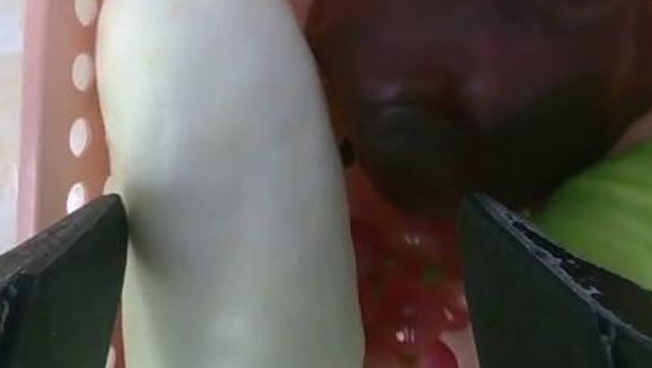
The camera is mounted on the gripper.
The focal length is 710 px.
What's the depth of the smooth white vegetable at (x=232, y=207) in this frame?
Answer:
~14.0 cm
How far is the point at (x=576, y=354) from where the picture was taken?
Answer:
~9.0 cm
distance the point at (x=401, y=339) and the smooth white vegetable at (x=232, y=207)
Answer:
~7.7 cm
